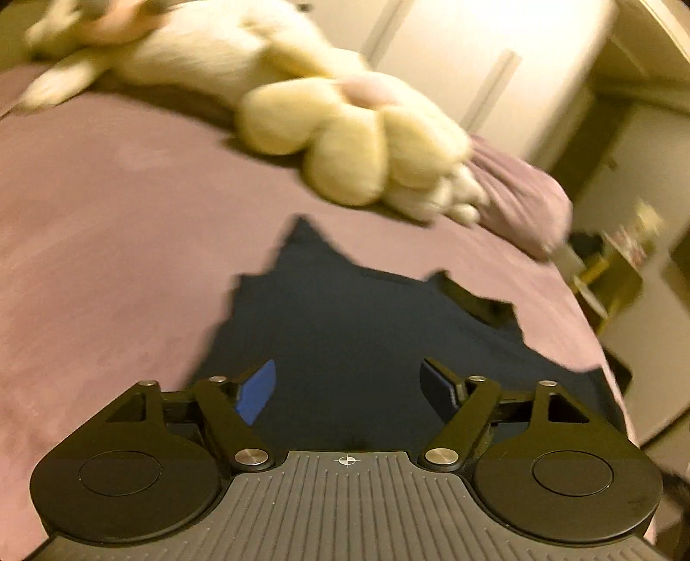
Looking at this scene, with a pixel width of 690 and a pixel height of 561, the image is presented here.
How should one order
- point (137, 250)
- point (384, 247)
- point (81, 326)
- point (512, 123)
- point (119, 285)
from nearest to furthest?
point (81, 326) → point (119, 285) → point (137, 250) → point (384, 247) → point (512, 123)

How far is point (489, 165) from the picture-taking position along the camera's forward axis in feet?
2.736

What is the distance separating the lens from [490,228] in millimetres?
843

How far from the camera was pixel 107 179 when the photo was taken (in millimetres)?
341

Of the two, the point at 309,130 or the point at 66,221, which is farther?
the point at 309,130

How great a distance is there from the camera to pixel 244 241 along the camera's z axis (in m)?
0.378

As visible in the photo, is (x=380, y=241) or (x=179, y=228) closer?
(x=179, y=228)

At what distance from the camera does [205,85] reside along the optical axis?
56.8cm

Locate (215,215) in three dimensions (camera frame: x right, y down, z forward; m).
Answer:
(-0.162, -0.096, 0.391)

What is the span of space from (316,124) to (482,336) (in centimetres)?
46.2

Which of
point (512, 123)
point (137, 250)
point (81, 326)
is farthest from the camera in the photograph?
point (512, 123)

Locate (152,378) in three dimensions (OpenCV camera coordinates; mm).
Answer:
(-142, 67, 207)

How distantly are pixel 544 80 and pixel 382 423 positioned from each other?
7.674 feet

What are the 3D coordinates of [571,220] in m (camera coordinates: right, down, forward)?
(2.257, -0.668, 2.494)

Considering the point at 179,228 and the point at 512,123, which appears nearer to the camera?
the point at 179,228

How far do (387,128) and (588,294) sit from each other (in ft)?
6.991

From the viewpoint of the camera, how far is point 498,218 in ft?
2.682

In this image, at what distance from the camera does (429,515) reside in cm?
4.5

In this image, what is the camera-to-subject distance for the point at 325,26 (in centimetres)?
155.6

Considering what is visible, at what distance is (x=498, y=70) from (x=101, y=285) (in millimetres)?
2276

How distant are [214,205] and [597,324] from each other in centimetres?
251.2

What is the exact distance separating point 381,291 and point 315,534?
321mm

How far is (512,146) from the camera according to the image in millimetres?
1826
